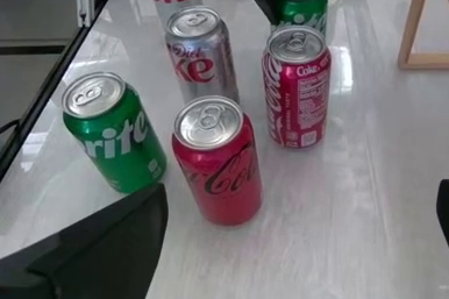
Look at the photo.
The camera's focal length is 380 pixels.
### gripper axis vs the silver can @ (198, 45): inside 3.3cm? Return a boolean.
false

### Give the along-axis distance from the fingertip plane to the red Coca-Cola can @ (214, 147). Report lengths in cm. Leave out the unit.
16.3

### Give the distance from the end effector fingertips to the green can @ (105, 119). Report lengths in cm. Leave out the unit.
25.1

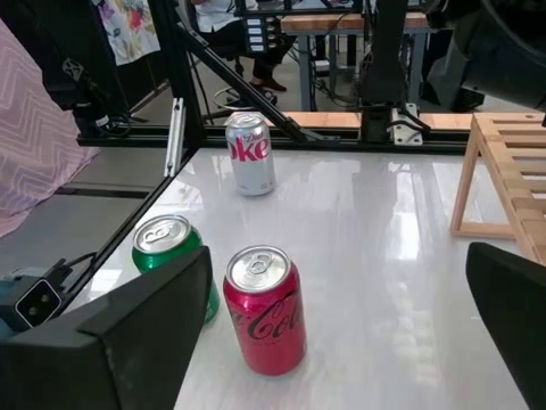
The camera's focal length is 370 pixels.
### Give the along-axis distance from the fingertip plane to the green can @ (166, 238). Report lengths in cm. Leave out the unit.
21.7

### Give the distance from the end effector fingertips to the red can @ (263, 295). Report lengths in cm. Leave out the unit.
19.4

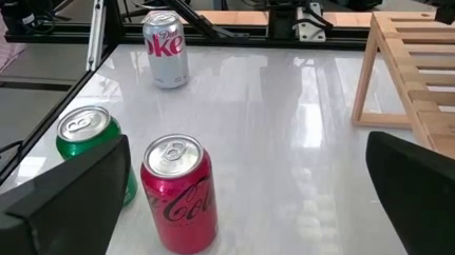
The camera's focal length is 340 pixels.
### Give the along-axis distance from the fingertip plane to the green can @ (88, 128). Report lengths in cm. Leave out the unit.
21.7

